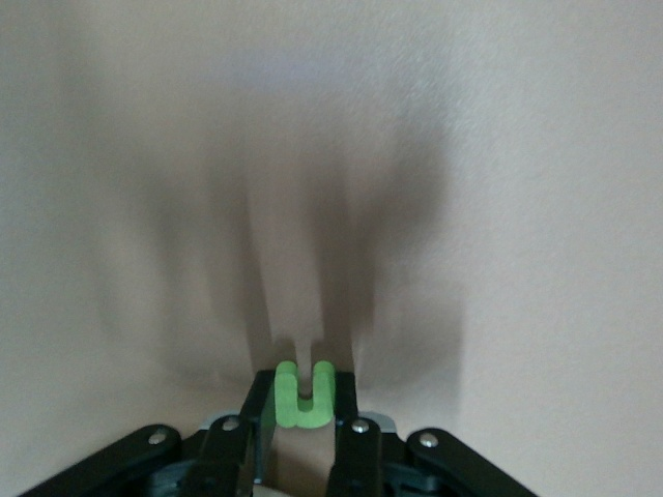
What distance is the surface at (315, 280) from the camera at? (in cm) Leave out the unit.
15.0
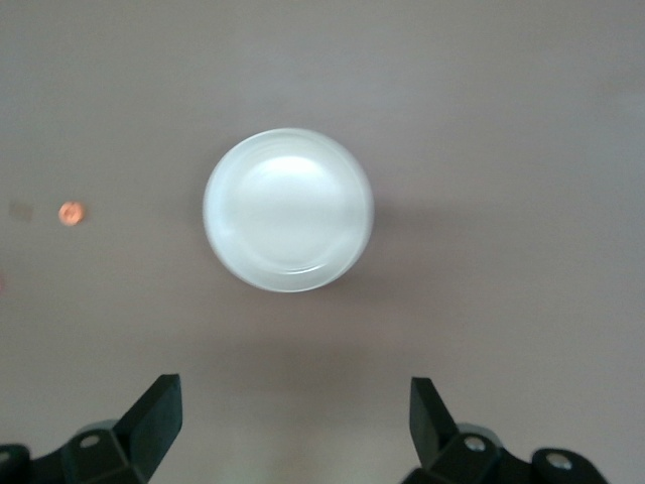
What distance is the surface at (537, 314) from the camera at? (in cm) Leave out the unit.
51.5
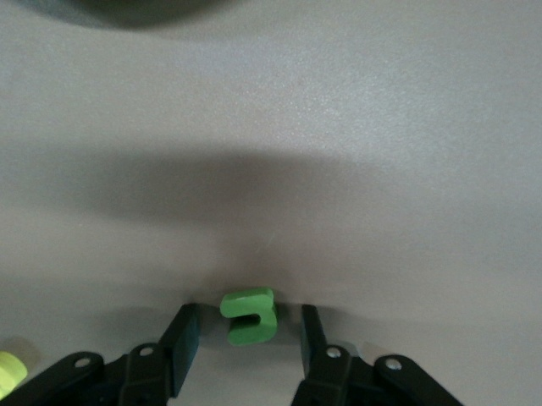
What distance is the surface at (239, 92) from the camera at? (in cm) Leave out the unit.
13.9
